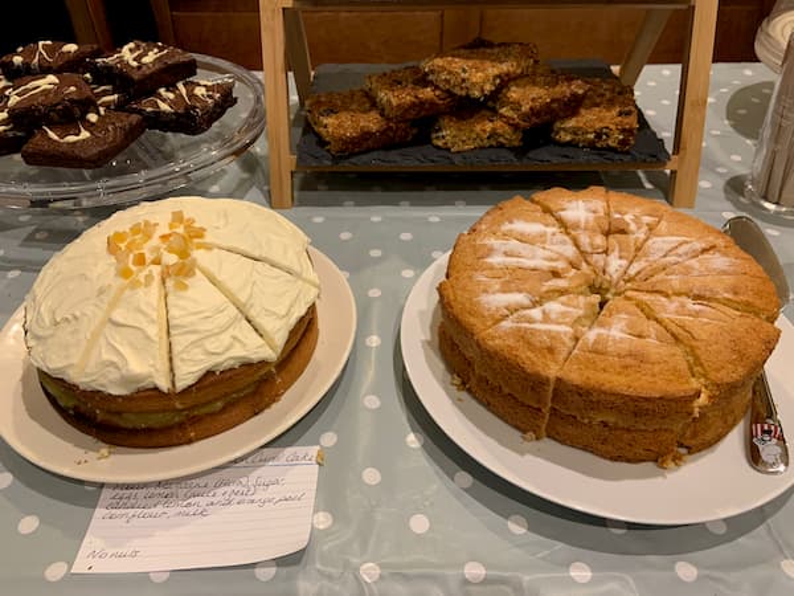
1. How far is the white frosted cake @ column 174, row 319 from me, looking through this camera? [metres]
0.685
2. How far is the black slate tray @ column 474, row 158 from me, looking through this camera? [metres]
0.979
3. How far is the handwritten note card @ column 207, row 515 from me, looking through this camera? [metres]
0.692
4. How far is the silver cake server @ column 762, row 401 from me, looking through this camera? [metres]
0.716
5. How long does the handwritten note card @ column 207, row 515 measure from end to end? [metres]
0.160
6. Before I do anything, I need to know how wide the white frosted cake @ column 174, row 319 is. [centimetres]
19.5
